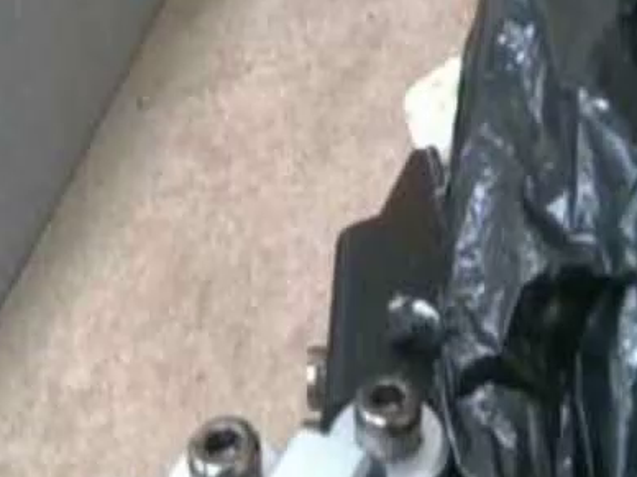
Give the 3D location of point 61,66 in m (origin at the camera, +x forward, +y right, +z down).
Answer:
(0.681, -0.215, -0.109)

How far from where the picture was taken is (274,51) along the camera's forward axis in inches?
27.90

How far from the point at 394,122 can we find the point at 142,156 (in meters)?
0.219

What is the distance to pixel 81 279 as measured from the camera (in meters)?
0.626

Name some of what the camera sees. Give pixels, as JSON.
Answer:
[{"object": "black bag", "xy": [631, 249]}]

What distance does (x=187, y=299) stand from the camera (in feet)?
1.897

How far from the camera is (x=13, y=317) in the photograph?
63.2cm

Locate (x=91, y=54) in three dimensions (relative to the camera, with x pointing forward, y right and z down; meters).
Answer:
(0.712, -0.199, -0.121)

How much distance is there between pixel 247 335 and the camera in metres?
0.543

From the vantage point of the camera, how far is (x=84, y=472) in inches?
20.76

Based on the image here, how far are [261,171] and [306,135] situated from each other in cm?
4.2

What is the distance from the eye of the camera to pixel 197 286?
1.908 feet

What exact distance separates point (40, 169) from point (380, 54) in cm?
29.0

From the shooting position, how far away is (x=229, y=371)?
53.3 cm
